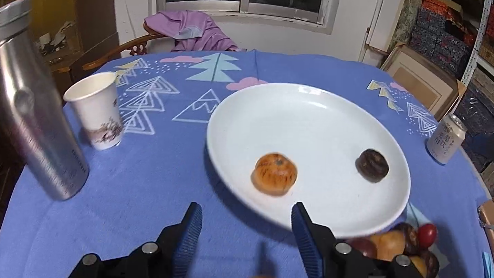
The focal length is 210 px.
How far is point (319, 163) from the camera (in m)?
0.25
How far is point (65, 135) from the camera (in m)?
0.16
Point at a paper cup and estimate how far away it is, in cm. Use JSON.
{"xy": [97, 111], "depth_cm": 19.6}
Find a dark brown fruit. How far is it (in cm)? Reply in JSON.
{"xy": [372, 165], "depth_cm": 22.0}
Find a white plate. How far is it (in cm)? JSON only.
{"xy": [301, 114], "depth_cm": 30.9}
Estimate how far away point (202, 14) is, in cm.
83.3
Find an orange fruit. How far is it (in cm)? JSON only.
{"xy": [274, 173], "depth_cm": 18.8}
